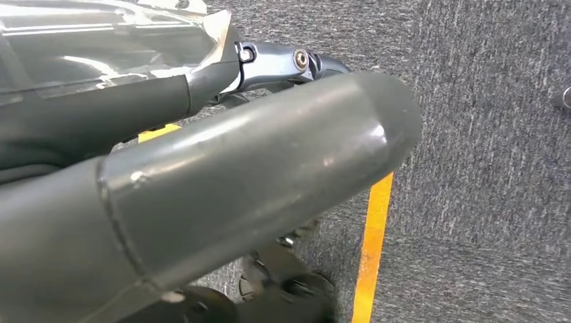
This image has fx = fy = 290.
1. Would you say the spot at (x=304, y=25) sits under 50 cm away from the camera? (Y/N)
Y
2. What depth does the camera see the spot at (x=273, y=20) at?
26.0 cm
3. Find the depth of the spot at (x=432, y=254).
24.8 cm
4. Tell me the distance from the viewpoint to the spot at (x=452, y=163).
24.3 cm
5. The spot at (x=471, y=281) is how far from the camera?
24.4 cm
6. So is the spot at (x=372, y=50) further from the camera than 36 cm, would you say? (Y/N)
N
